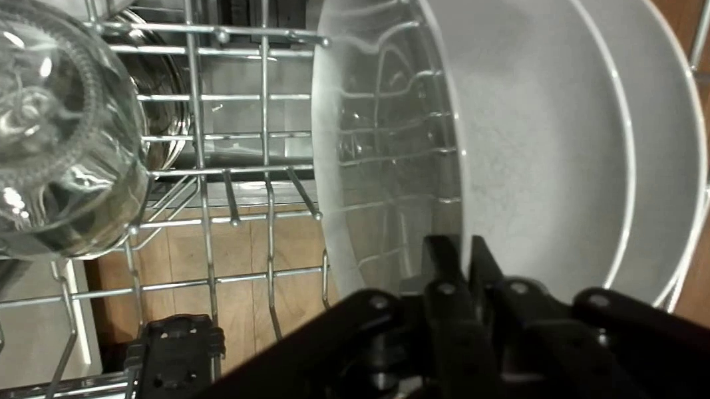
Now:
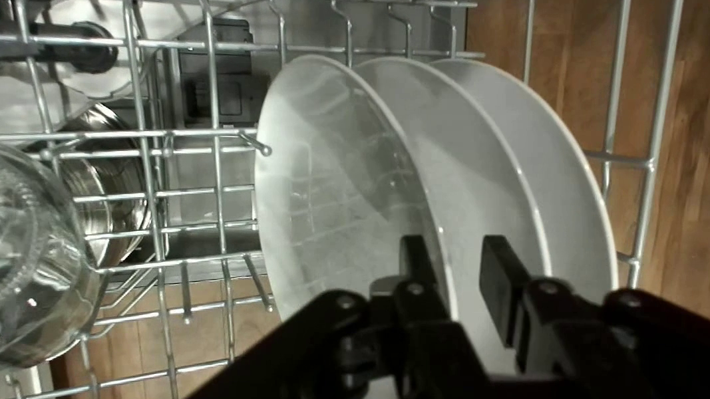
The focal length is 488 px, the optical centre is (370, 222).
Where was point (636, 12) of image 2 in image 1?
out of view
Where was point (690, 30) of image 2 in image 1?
out of view
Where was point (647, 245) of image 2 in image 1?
hidden
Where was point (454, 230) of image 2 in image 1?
[522, 139]
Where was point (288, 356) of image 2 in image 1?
on the gripper
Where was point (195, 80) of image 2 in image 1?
out of view
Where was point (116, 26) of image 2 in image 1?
out of view
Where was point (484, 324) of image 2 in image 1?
[547, 240]
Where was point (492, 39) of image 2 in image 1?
out of view
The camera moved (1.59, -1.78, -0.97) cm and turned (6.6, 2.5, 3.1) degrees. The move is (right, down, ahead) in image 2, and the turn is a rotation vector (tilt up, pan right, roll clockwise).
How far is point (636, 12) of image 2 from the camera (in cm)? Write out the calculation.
In image 1: out of view, so can't triangulate
Depth ≈ 110.2 cm
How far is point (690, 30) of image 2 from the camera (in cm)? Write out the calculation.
In image 1: out of view, so can't triangulate
Depth ≈ 117.0 cm
